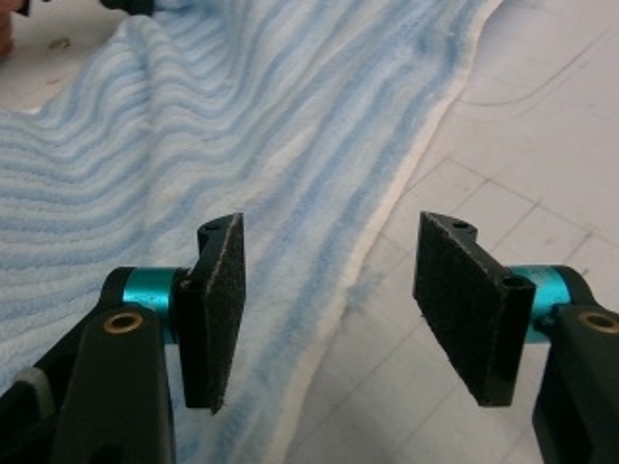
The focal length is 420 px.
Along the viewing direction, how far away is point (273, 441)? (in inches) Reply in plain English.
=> It's roughly 4.7 inches from the lens.
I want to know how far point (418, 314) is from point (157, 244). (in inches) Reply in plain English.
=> Somewhere around 4.1 inches.
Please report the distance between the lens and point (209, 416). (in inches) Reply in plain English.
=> Estimated at 4.9 inches.
